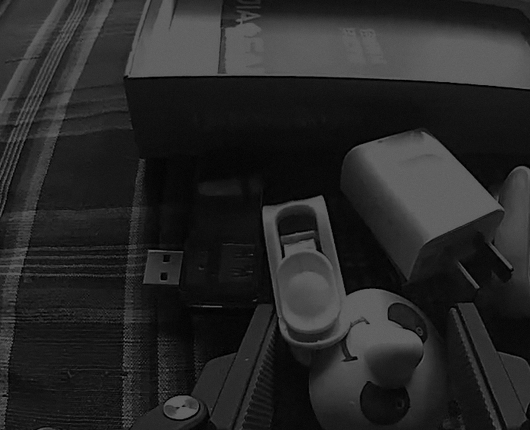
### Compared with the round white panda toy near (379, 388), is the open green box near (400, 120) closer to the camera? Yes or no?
no

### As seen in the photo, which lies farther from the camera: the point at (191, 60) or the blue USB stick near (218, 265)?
Comparing the blue USB stick near (218, 265) and the point at (191, 60), the more distant object is the point at (191, 60).

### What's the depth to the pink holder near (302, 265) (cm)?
The depth at the pink holder near (302, 265) is 12.0 centimeters.

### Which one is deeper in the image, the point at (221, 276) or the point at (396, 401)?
Looking at the point at (396, 401) and the point at (221, 276), the one further back is the point at (221, 276).

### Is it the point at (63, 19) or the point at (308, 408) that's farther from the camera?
Between the point at (63, 19) and the point at (308, 408), the one lying at greater depth is the point at (63, 19).

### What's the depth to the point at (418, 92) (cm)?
The point at (418, 92) sits 14.6 centimeters from the camera.

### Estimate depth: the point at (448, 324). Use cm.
In camera coordinates, the point at (448, 324) has a depth of 10.9 centimeters.

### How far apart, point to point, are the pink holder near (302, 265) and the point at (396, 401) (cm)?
The point at (396, 401) lies at a distance from the pink holder near (302, 265) of about 4.1 centimeters.

